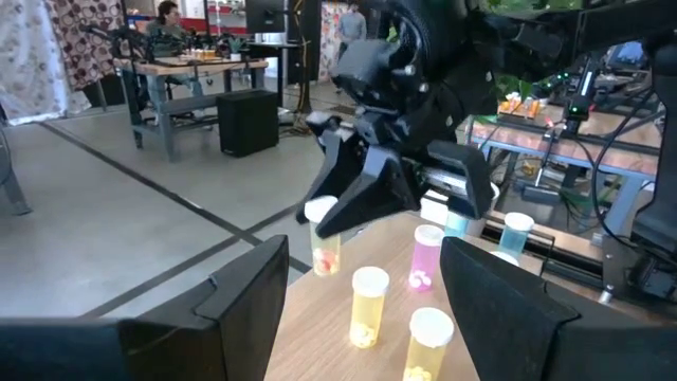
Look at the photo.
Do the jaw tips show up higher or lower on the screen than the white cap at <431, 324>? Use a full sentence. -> The jaw tips are higher in the picture.
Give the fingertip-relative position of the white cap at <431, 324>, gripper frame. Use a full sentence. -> In the tool frame, the white cap at <431, 324> is offset from the fingertips by 47 millimeters to the right, 97 millimeters down and 80 millimeters forward.
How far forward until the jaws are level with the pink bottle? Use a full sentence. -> Projected onto the approach axis, the distance from the fingertips to the pink bottle comes to 190 millimeters.
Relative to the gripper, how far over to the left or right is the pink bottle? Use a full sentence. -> For the fingers to line up with the pink bottle, the hand should shift 71 millimeters to the right.
